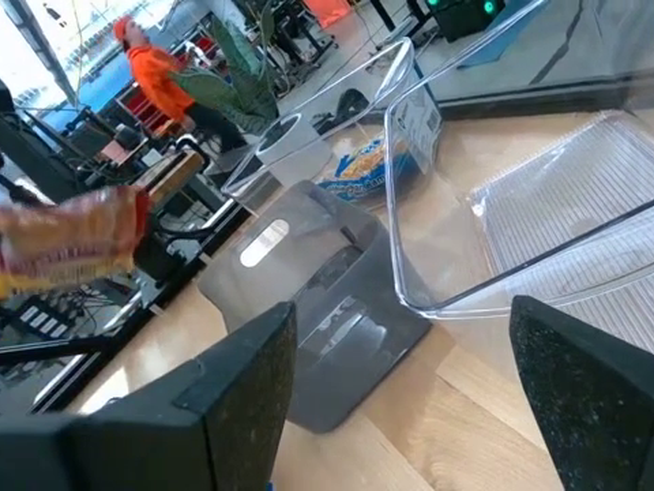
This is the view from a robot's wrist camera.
- est. distance point [628, 334] to point [641, 289] (cm): 3
- point-to-point distance point [94, 90]–point [284, 403] (cm): 430
- lens-to-point [641, 289] distance (cm): 21
